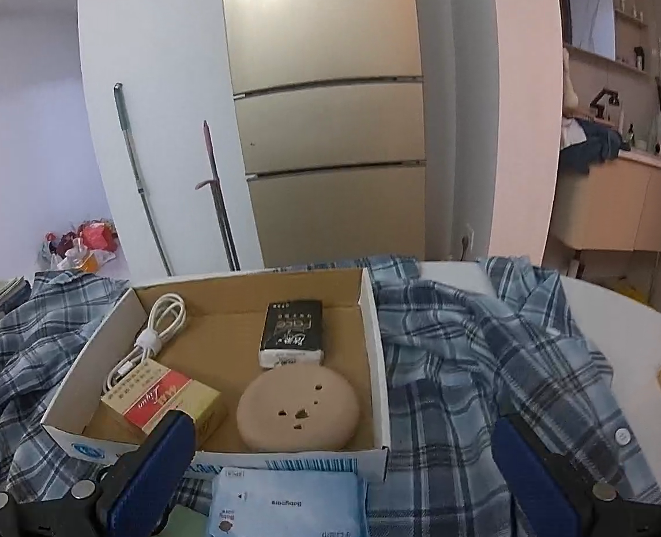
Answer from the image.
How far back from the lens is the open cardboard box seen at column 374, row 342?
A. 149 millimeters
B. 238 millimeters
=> B.
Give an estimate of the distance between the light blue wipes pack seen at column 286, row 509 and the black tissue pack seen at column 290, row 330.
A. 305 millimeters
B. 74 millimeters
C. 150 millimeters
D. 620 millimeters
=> C.
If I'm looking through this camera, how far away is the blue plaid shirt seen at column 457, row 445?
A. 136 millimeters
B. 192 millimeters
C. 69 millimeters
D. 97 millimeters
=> B.
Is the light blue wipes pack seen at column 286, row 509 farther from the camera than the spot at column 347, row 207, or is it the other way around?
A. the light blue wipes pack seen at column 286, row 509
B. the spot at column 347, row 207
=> B.
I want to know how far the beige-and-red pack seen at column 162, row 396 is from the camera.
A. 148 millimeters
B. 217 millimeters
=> B.
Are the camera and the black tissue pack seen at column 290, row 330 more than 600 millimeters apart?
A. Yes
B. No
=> B.
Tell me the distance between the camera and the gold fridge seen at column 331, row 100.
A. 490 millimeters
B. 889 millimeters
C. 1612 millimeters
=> B.
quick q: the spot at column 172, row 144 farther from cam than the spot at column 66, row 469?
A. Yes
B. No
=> A.
